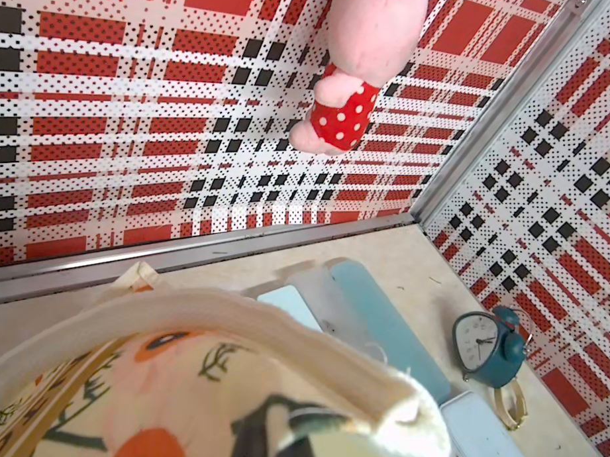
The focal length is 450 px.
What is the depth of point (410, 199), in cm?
88.9
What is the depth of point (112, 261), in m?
0.576
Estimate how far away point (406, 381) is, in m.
0.105
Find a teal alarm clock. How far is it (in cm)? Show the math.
Location: (489, 339)
Edge pixels: (458, 356), (528, 339)
Span in pixels = √((528 − 458)² + (356 − 339)²) = 72 px
Actual span ≈ 9.4 cm
Distance = focal length × actual span ÷ span in pixels = 450 × 9.4 ÷ 72 = 58.8 cm
